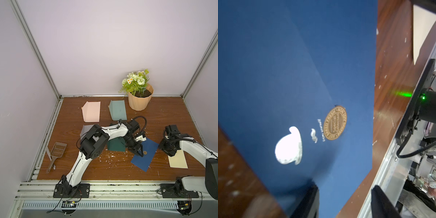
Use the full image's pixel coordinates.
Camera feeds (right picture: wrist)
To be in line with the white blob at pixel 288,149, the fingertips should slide 1.3 inches to the left.
